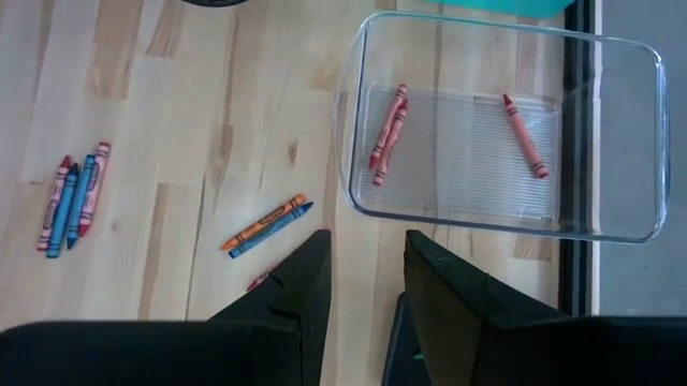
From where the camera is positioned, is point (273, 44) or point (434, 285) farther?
point (273, 44)

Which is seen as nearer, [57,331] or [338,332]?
[57,331]

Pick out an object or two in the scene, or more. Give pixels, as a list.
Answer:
- clear bin (601,128)

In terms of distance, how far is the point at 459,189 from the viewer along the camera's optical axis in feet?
1.15

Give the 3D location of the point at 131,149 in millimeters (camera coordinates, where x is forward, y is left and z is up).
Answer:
(340, 205, 41)

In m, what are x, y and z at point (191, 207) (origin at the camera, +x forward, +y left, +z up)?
(0.337, 0.144, -0.016)

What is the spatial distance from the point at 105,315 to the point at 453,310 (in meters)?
0.36

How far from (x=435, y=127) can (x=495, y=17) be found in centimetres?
14.2

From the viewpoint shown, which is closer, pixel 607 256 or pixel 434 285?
pixel 434 285

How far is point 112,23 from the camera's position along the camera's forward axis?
1.157ft

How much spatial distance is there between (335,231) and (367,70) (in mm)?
169

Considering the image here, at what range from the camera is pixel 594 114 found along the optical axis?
35.2 cm

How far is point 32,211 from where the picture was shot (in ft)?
1.08

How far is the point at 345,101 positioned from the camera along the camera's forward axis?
0.36 metres

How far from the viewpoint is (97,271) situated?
326 mm

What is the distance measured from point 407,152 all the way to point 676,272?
29.7 centimetres

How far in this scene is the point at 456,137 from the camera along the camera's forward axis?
35.6 cm

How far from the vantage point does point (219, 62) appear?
1.160 ft
